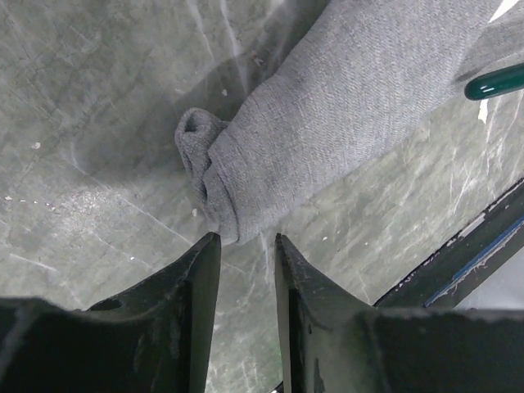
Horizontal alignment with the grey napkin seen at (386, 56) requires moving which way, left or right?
Looks like right.
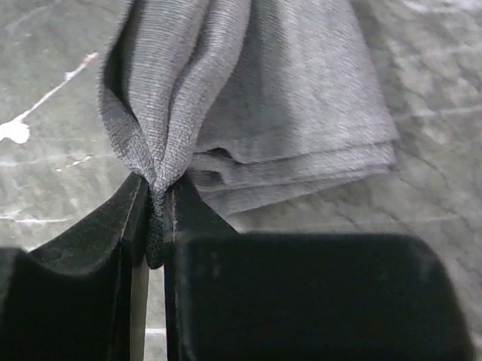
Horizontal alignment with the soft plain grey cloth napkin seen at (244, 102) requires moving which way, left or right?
Looks like right.
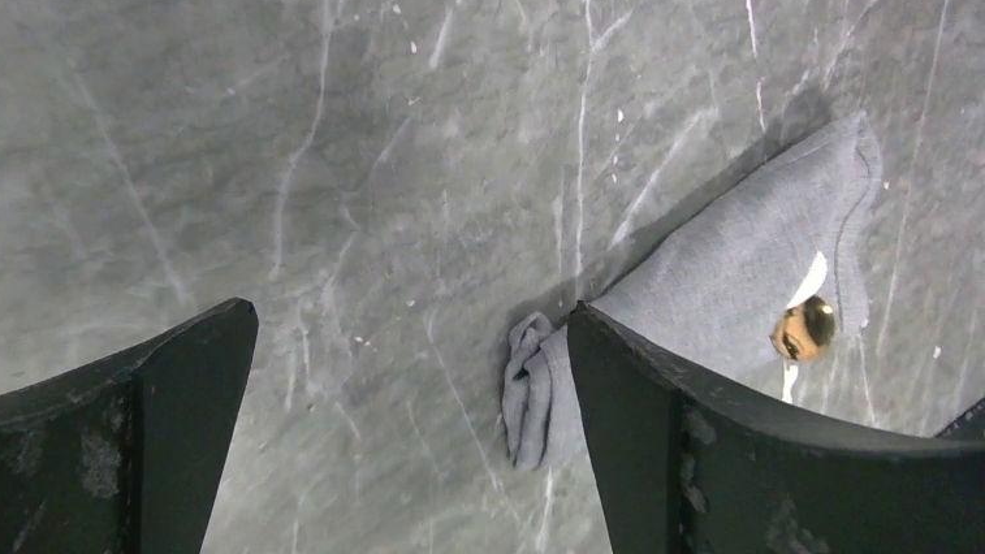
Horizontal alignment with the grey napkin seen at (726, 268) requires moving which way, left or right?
Looks like right.
